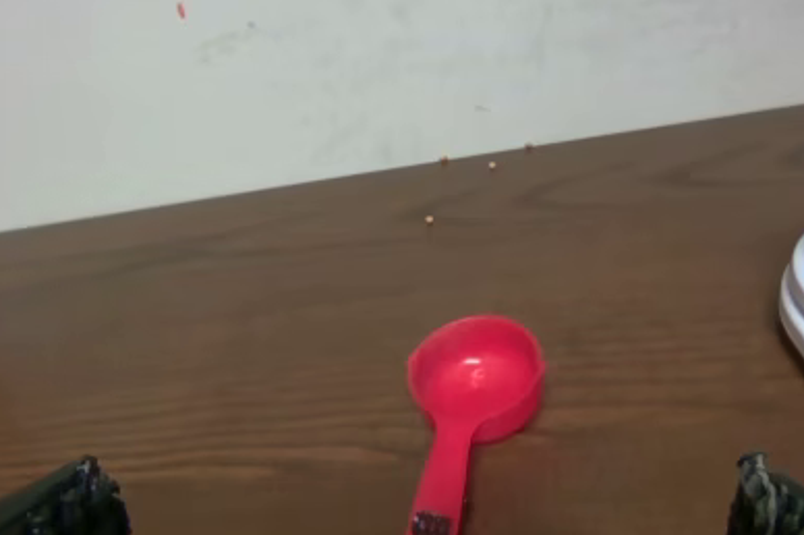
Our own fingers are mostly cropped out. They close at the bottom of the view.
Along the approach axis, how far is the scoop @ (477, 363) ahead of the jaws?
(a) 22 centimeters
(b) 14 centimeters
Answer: a
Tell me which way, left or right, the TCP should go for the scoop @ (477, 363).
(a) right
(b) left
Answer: a
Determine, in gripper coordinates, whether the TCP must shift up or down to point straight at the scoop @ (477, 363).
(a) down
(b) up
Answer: a
